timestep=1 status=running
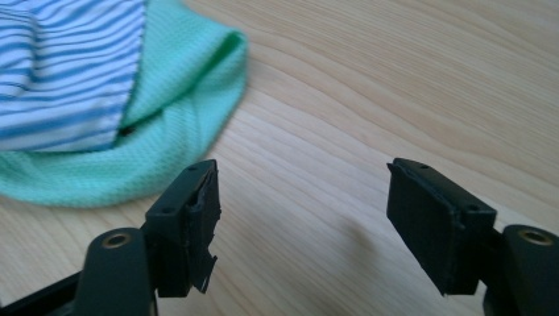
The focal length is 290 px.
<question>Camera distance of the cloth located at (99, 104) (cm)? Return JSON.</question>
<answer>{"result_cm": 12.9}</answer>
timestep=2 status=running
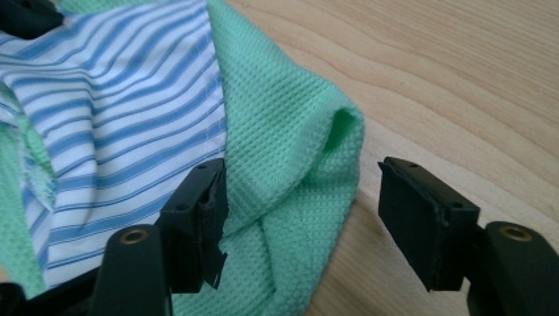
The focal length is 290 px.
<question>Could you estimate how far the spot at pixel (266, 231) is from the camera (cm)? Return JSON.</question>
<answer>{"result_cm": 9.1}</answer>
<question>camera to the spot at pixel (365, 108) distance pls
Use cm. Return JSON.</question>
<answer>{"result_cm": 13.1}</answer>
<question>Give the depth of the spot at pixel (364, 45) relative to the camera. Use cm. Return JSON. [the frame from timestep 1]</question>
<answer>{"result_cm": 17.4}</answer>
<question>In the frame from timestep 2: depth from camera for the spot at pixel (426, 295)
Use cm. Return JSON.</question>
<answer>{"result_cm": 10.1}</answer>
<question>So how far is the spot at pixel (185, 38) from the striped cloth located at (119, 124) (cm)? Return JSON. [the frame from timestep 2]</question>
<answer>{"result_cm": 4.5}</answer>
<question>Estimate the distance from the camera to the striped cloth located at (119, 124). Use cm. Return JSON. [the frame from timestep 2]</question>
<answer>{"result_cm": 10.7}</answer>
